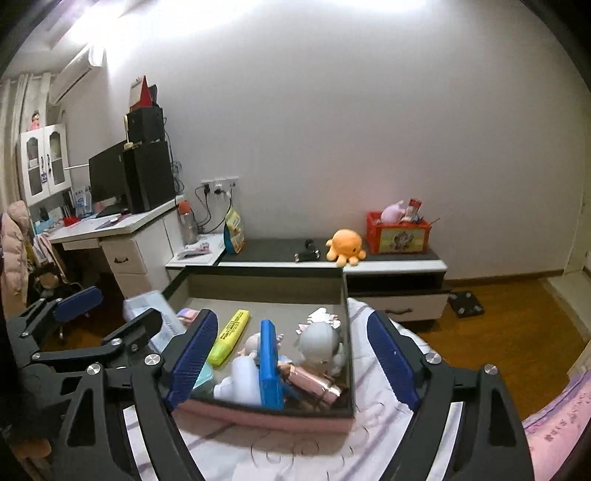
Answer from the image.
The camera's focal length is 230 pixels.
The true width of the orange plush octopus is 0.156 metres.
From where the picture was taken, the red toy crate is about 1.060 metres away.
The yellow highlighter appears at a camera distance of 0.276 metres.
